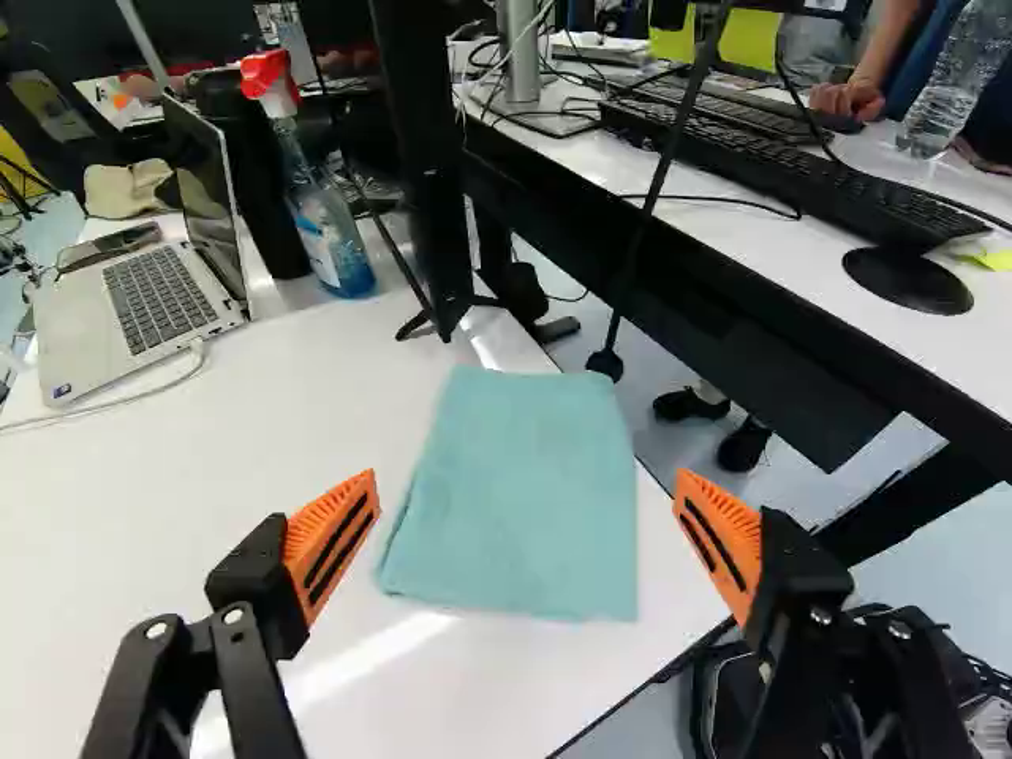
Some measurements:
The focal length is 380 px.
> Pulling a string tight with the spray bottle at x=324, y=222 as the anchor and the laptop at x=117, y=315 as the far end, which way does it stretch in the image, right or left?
left
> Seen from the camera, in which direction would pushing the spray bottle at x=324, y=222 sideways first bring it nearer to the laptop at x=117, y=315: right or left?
left
